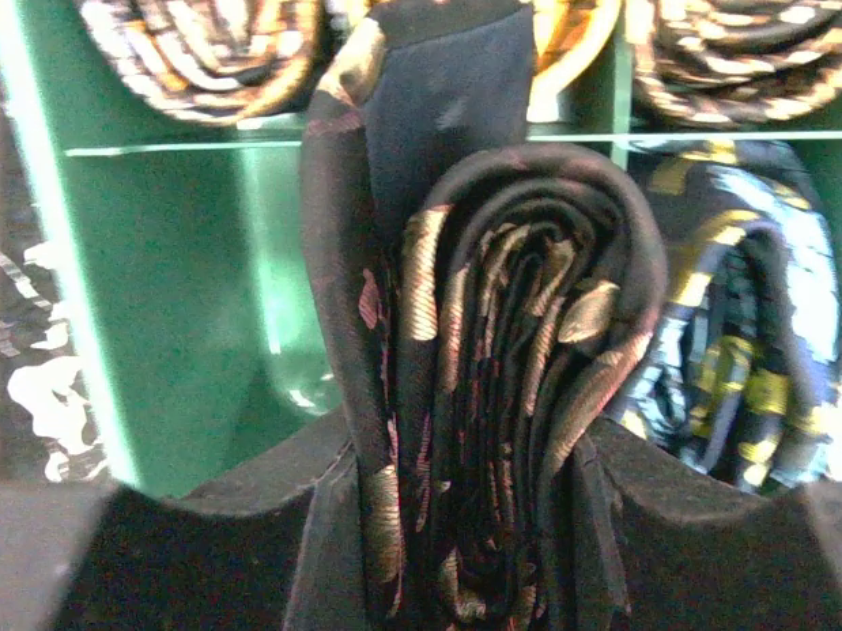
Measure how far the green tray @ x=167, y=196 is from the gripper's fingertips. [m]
0.111 m
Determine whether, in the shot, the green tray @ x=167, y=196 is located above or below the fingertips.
above
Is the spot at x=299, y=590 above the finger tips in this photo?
no
